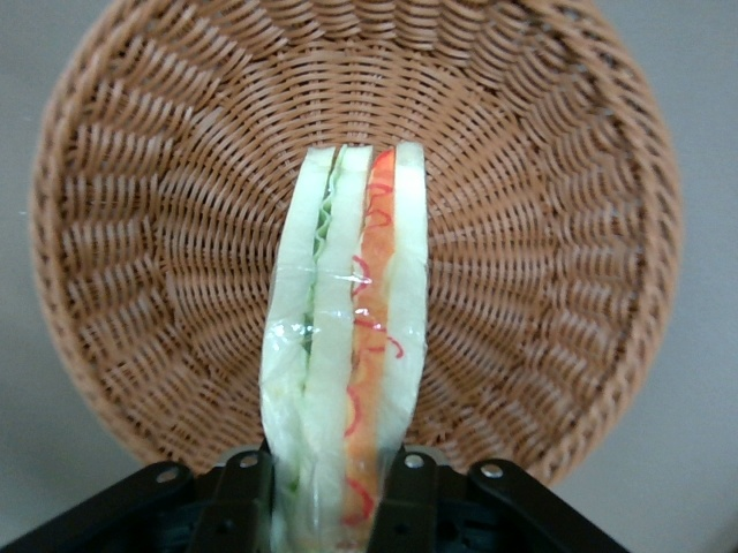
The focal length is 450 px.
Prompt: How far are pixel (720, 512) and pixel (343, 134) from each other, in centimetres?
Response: The distance separating pixel (720, 512) and pixel (343, 134) is roughly 33.1 cm.

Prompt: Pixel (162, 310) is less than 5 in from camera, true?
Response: no

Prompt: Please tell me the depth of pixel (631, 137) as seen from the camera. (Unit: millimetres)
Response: The range from the camera to pixel (631, 137) is 179 mm.

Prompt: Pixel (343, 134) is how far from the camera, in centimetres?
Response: In this image, the depth of pixel (343, 134) is roughly 22.9 cm.

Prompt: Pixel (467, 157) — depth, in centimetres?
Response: The range from the camera to pixel (467, 157) is 22.8 cm.

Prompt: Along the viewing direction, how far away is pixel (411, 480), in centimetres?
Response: In camera coordinates, pixel (411, 480) has a depth of 10.8 cm.

